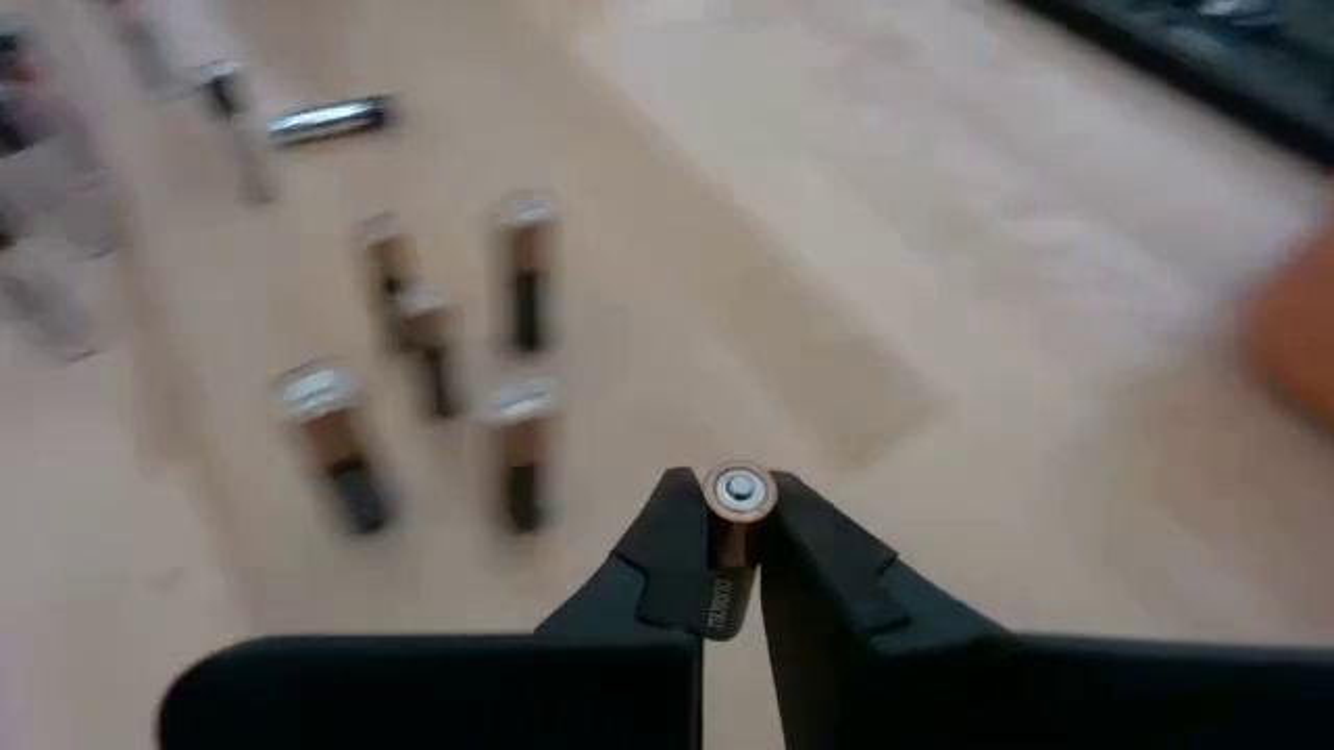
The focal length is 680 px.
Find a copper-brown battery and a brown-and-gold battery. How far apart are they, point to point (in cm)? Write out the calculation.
Copper-brown battery: pixel (526, 398), depth ≈ 13.1 cm
Brown-and-gold battery: pixel (317, 386), depth ≈ 12.6 cm
Difference across the image ≈ 3.8 cm
Depth difference = 13.1 - 12.6 = 0.5 cm
Total distance = sqrt(difference across the image^2 + depth difference^2) = sqrt(3.8^2 + 0.5^2) = 3.8 cm
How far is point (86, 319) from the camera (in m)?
0.18
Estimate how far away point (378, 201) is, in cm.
23.4
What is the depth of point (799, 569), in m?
0.07
